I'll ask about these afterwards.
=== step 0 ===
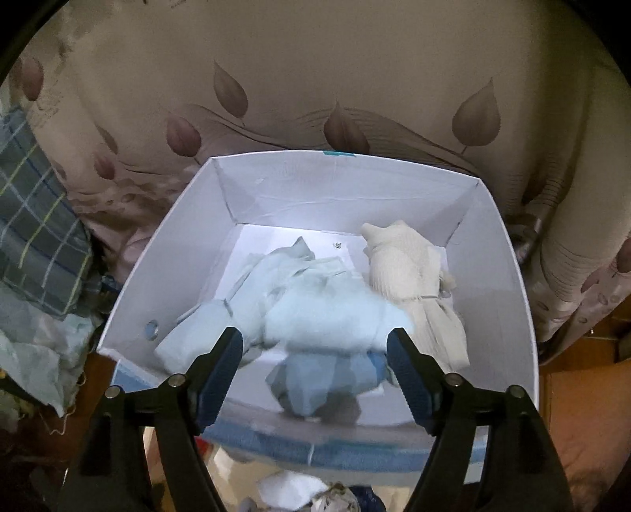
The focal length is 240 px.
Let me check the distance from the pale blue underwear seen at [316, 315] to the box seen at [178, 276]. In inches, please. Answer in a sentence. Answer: It's about 5.6 inches.
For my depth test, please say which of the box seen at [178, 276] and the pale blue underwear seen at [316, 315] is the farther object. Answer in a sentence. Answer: The box is further away.
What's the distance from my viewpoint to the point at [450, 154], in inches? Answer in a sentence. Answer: That's 9.1 inches.
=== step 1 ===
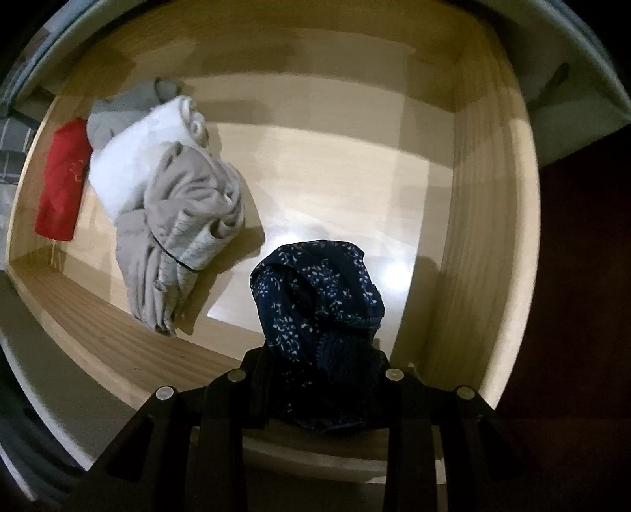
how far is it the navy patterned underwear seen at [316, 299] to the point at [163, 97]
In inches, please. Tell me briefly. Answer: Roughly 8.1 inches.
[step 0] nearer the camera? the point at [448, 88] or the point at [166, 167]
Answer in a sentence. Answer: That would be the point at [448, 88].
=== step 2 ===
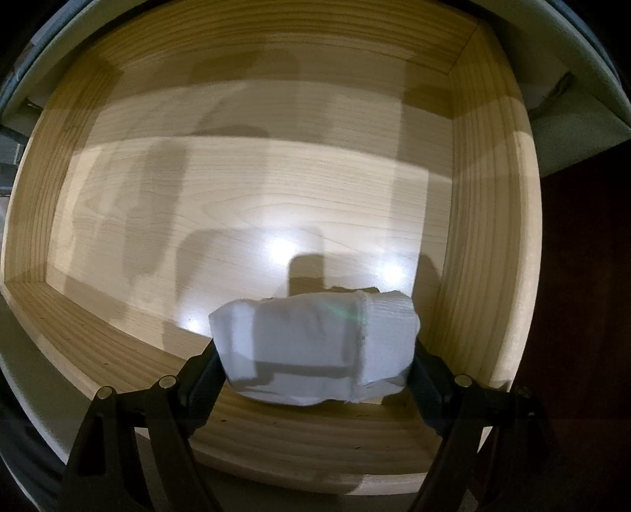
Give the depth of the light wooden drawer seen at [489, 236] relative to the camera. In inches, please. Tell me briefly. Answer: Somewhere near 3.8 inches.
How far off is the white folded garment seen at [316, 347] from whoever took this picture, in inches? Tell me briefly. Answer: Roughly 3.6 inches from the viewpoint.
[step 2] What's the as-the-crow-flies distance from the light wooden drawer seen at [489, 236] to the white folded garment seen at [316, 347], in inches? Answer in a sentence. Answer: The distance is about 3.8 inches.
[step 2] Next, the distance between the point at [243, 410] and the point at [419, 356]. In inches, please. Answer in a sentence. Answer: The distance is about 4.1 inches.
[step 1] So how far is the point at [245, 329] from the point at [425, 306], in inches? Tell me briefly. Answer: Somewhere around 4.6 inches.
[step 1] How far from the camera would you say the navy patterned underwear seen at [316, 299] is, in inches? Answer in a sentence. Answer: The camera is 3.9 inches from the navy patterned underwear seen at [316, 299].
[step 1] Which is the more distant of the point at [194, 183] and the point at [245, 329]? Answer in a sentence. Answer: The point at [245, 329] is the farther one.
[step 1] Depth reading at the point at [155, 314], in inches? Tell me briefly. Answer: Somewhere near 5.0 inches.
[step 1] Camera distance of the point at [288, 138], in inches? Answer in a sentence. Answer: Its depth is about 5.9 inches.
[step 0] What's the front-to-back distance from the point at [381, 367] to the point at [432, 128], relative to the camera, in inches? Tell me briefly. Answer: 1.3 inches behind.
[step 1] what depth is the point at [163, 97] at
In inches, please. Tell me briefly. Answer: 5.4 inches.
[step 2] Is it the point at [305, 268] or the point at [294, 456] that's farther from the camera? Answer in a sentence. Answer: The point at [305, 268] is farther.
